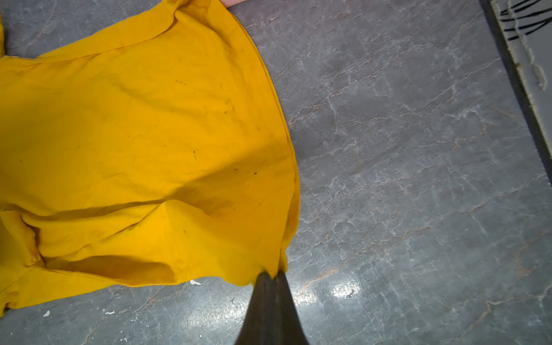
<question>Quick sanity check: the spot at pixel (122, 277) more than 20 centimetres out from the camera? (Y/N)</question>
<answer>Y</answer>
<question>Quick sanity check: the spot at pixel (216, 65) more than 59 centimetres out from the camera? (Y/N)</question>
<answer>N</answer>
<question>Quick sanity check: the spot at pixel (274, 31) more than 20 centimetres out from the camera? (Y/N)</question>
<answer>Y</answer>
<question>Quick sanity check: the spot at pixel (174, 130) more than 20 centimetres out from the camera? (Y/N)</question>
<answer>Y</answer>
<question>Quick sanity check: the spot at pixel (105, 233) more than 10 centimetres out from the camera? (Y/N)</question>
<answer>Y</answer>
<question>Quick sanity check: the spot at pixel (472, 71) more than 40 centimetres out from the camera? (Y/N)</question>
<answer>N</answer>
